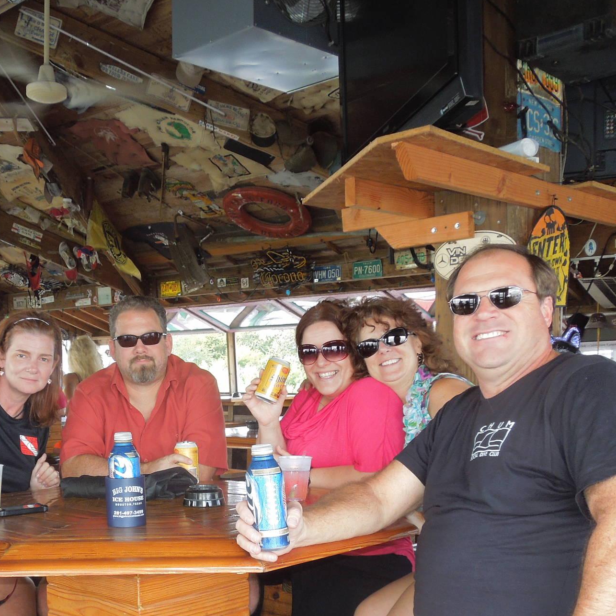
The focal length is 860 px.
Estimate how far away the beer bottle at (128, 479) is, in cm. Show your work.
Edges: (125, 431), (125, 527)
Physical span ≈ 19.8 cm
Apparent span = 527 - 431 = 96 px
Depth = focal length · physical span / apparent span = 860 · 19.8 / 96 = 177.4 cm
